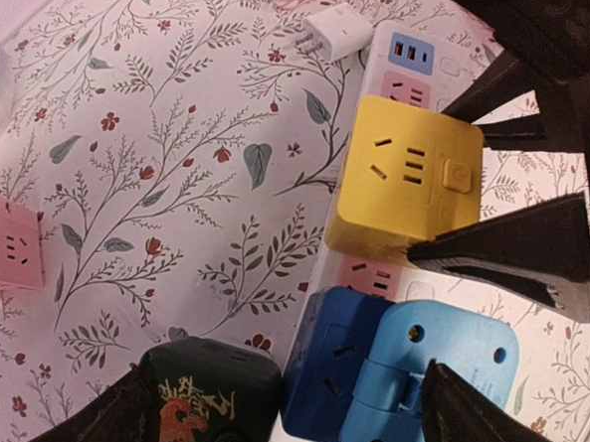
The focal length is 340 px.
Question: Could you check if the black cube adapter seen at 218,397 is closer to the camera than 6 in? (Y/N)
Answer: Y

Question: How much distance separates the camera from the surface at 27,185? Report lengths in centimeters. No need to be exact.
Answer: 22 cm

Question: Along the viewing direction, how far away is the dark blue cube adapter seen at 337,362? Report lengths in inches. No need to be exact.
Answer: 4 in

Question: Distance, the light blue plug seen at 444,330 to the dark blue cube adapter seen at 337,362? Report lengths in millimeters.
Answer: 39 mm

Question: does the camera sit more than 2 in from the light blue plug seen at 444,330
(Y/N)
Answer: Y

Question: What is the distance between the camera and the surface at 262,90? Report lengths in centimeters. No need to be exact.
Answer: 24 cm

